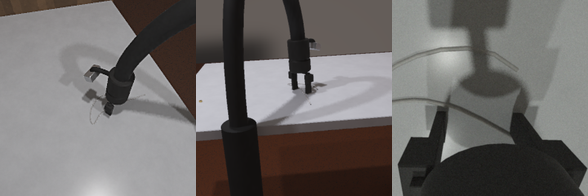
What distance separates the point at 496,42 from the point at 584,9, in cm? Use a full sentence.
The straight-line distance between the point at 496,42 and the point at 584,9 is 6.8 cm.

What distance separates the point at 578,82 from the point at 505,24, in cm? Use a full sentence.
The straight-line distance between the point at 578,82 and the point at 505,24 is 8.3 cm.

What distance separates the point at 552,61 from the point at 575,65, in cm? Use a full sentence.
The straight-line distance between the point at 552,61 and the point at 575,65 is 2.1 cm.

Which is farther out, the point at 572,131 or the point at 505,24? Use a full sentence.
Seen from the camera, of the point at 572,131 and the point at 505,24 the further one is the point at 572,131.

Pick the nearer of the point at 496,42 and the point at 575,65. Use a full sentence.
Of the point at 496,42 and the point at 575,65, nearest the camera position is the point at 496,42.

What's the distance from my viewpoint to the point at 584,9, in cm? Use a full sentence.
The camera is separated from the point at 584,9 by 13.3 cm.

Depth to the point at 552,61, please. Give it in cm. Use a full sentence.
Looking through the camera, the point at 552,61 is about 14.3 cm away.

